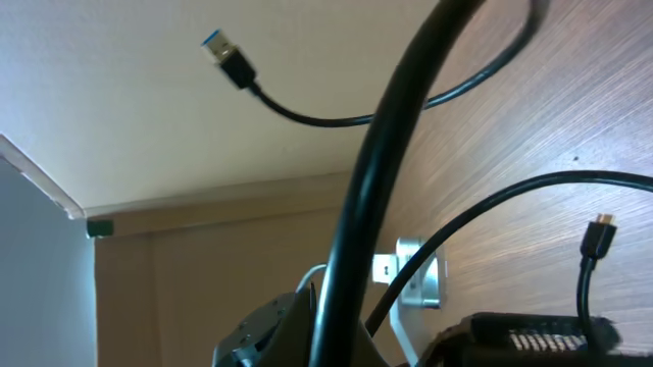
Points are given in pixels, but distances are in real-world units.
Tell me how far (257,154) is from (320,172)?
25.0 centimetres

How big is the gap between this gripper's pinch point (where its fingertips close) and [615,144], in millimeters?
420

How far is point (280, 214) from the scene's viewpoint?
0.956 meters

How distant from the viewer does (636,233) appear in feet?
1.148

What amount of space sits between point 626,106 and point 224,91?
21.74 inches

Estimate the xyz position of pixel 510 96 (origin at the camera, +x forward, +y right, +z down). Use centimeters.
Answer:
(47.6, 27.2, -12.5)

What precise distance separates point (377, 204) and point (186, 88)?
22.48 inches

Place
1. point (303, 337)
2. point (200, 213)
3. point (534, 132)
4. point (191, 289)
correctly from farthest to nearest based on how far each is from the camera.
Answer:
1. point (200, 213)
2. point (191, 289)
3. point (534, 132)
4. point (303, 337)

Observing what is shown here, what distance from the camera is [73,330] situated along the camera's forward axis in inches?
32.72

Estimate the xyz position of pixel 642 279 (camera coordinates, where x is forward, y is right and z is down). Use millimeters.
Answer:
(350, 340, 104)

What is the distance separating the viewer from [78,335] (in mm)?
831

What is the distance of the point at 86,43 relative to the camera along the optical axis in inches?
17.13

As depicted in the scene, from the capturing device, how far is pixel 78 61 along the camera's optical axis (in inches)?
18.03

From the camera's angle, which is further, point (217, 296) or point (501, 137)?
point (217, 296)

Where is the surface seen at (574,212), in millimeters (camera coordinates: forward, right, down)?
(409, 314, 37)

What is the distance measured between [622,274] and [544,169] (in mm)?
146

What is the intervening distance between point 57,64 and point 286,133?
41.9cm

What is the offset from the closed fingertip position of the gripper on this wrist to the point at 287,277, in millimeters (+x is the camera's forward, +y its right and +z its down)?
(804, -98, 224)

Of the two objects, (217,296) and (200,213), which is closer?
(217,296)

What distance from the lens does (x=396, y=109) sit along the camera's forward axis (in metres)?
0.063

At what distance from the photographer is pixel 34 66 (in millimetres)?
449

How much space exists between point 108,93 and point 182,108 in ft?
0.376

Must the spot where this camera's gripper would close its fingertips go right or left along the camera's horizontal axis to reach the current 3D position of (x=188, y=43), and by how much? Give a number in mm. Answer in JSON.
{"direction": "left", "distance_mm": 195}

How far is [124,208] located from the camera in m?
0.874

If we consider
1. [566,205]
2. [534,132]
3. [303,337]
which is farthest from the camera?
[534,132]

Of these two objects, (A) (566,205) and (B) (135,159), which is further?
(B) (135,159)

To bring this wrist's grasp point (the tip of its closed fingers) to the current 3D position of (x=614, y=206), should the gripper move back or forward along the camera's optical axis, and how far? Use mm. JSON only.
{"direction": "forward", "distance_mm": 271}
